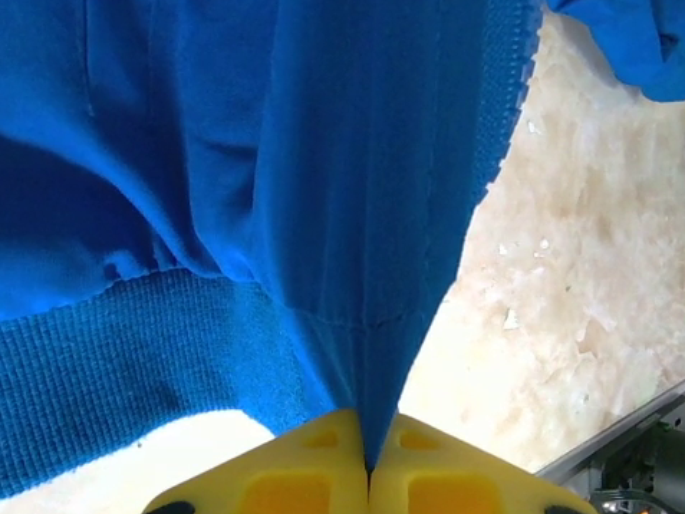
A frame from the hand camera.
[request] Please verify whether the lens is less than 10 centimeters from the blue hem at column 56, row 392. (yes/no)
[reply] no
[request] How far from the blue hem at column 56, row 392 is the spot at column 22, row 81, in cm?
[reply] It comes to 7.7 centimeters.
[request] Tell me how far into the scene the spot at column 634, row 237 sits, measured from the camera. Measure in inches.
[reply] Around 17.3 inches.
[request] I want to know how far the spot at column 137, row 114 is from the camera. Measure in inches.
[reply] 5.7 inches or so.
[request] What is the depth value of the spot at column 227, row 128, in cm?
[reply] That's 15.0 centimeters.
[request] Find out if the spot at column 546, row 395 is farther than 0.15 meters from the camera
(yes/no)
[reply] yes
